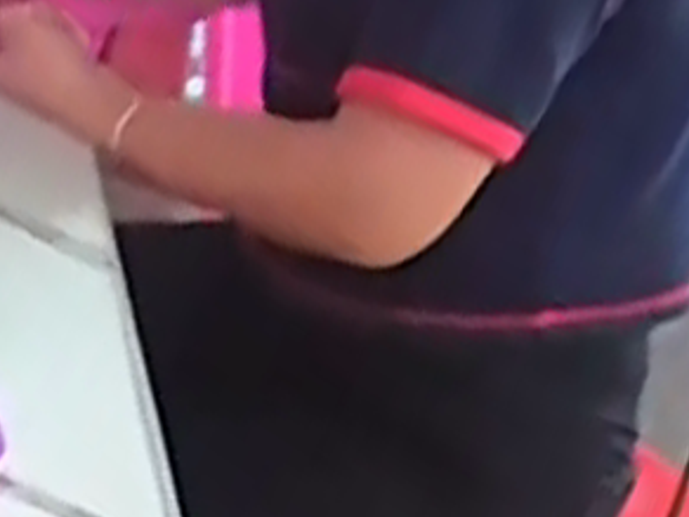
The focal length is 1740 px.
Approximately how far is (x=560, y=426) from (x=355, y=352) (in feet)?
0.445

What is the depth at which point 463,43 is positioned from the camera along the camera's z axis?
102.9 cm

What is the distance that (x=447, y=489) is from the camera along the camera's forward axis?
1175mm

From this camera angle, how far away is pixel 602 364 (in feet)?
3.335

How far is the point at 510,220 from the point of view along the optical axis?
95.9 cm

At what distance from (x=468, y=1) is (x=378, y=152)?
0.122m

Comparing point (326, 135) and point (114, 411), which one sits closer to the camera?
point (114, 411)

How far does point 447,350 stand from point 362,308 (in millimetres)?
59

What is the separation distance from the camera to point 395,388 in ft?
3.657

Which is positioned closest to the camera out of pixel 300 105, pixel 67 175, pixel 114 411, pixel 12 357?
pixel 114 411

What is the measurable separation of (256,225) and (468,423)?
0.188 m

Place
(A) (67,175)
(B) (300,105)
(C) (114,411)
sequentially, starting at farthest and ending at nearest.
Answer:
(B) (300,105)
(A) (67,175)
(C) (114,411)

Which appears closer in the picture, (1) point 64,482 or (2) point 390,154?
(1) point 64,482

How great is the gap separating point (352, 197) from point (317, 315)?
0.141m

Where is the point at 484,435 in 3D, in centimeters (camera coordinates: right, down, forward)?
(8.8, 11.2, 111.2)

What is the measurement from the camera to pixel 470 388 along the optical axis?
1080 mm

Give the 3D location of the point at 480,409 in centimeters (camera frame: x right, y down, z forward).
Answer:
(8.4, 9.4, 109.3)

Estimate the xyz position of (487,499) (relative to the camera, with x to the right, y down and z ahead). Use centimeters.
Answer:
(9.4, 16.0, 116.4)

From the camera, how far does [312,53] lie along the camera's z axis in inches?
41.81

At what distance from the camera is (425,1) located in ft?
3.374

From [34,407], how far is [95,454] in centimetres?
9.9

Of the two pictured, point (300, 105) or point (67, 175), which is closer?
point (67, 175)

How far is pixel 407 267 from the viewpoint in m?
1.016
